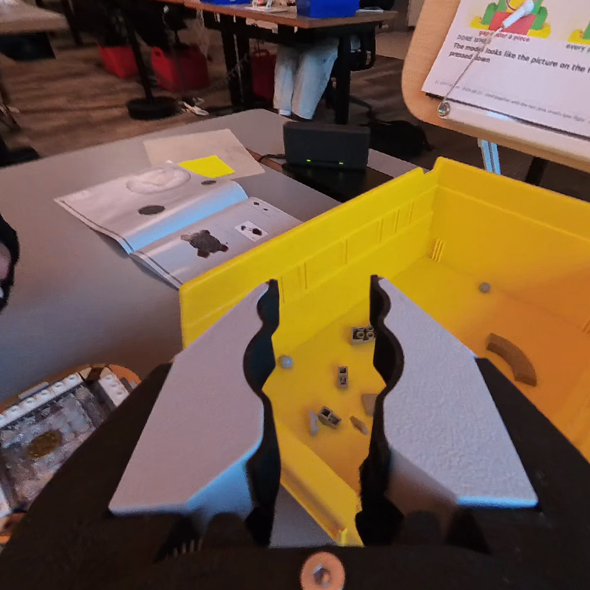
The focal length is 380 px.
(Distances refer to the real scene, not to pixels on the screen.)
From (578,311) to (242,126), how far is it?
0.66 m

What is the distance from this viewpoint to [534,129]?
290mm

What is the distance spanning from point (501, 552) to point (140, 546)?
5.4 cm

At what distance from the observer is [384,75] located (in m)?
4.28

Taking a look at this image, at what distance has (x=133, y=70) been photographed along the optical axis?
4203mm

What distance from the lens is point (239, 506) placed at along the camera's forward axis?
70mm

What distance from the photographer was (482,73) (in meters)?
0.33

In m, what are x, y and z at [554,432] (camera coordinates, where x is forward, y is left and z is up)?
(0.069, -0.052, -0.027)

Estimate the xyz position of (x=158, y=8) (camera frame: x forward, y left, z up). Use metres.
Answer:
(2.988, 0.959, 2.072)

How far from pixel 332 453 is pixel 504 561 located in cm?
20.4

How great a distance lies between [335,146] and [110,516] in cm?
57.9

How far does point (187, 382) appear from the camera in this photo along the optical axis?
0.09 metres

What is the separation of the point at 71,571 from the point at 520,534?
6.7 centimetres

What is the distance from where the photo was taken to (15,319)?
1.196 ft

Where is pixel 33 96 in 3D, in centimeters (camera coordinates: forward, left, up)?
(368.3, 225.9, 172.9)

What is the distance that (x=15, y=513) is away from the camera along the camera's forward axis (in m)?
0.19

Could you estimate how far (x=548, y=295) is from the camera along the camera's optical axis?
1.066 feet
